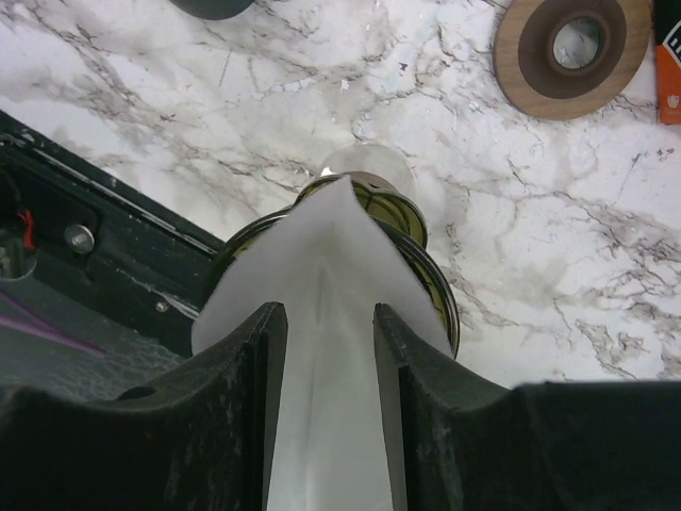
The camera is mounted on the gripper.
Query: Which is closer to where the photo was taken from, the spot at (488, 42) or the spot at (12, 273)?
(a) the spot at (12, 273) (b) the spot at (488, 42)
Result: (b)
Query: Which of these two is further from the camera: the spot at (343, 306), the spot at (130, 406)?
(a) the spot at (130, 406) (b) the spot at (343, 306)
Result: (b)
Query: Tell me the distance from the viewpoint to the spot at (632, 300).
(a) 71.7 centimeters (b) 36.7 centimeters (c) 18.8 centimeters
Result: (b)
Query: Compute the depth of the spot at (283, 101) in camera coordinates.
(a) 17.4 centimeters (b) 4.7 centimeters (c) 9.0 centimeters (d) 33.7 centimeters
Result: (d)
Query: distance camera the spot at (139, 97)
(a) 35.0 centimeters (b) 68.6 centimeters (c) 49.0 centimeters
Result: (a)
Query: how far between the spot at (139, 97) and the spot at (343, 306)
(a) 5.6 centimeters (b) 17.1 centimeters (c) 9.8 centimeters (d) 29.9 centimeters
Result: (d)
Query: Between the spot at (12, 273) and the spot at (488, 42), how far is it?
(a) 50.7 centimeters (b) 34.6 centimeters
Result: (a)
